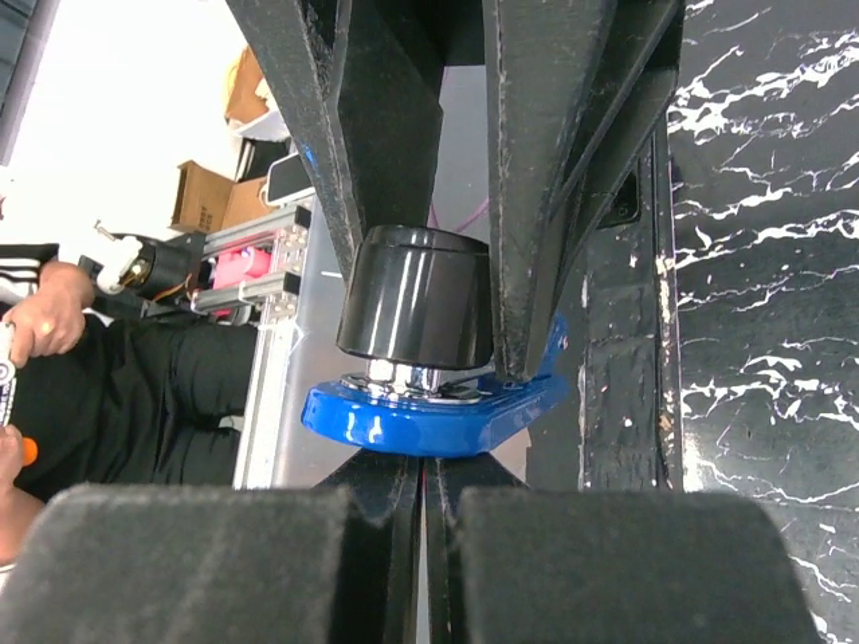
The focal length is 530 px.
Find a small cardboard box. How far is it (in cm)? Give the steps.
Position in the image: (204, 191)
Edges: (177, 195), (229, 202)
Size in the image = sqrt((229 - 177)^2 + (202 - 195)^2) = 52 px
Physical size ≈ 20.6 cm
Distance from the camera = focal length * physical size / size in the image = 530 * 20.6 / 52 = 210.0 cm
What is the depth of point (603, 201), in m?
0.118
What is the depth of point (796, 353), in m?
0.393
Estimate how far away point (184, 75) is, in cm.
225.9
